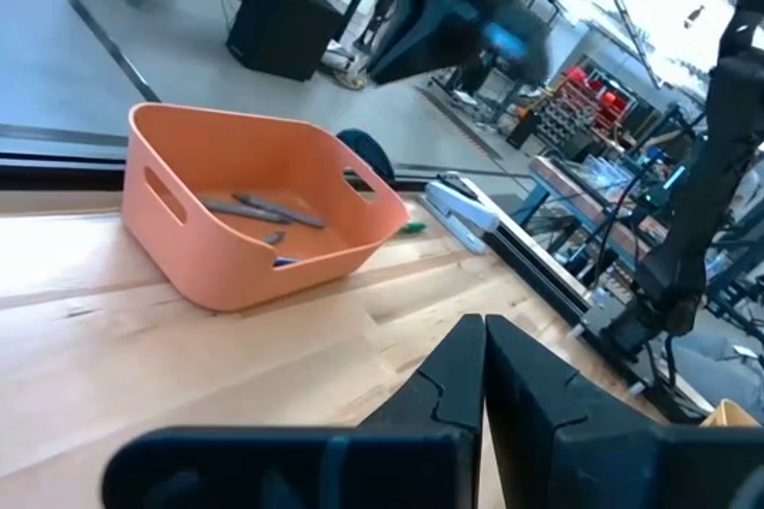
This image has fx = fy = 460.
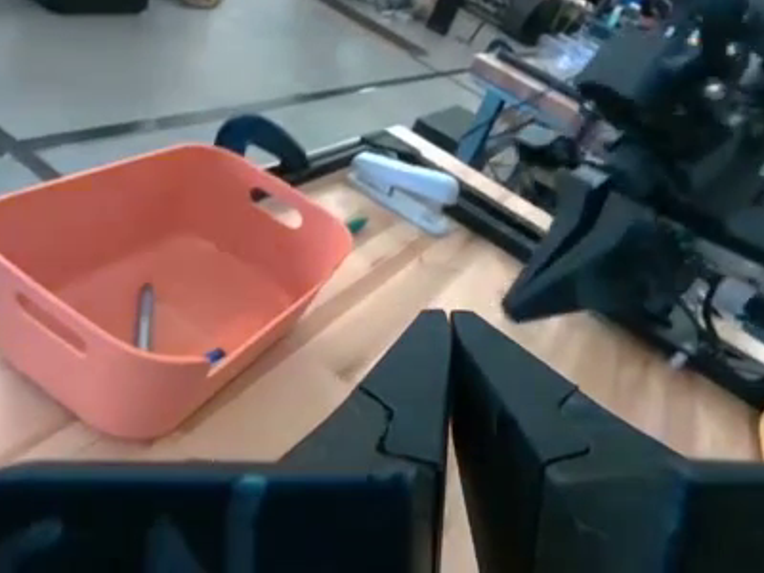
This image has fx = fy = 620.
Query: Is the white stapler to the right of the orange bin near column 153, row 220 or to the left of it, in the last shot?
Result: Right.
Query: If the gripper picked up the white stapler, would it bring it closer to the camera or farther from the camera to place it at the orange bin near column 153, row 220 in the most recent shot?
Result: Closer.
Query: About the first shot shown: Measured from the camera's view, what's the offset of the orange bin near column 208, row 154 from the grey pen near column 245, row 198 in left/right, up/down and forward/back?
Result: Left by 1.0 cm, then up by 3.0 cm, then back by 4.5 cm.
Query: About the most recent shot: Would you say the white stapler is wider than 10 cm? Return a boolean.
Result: False
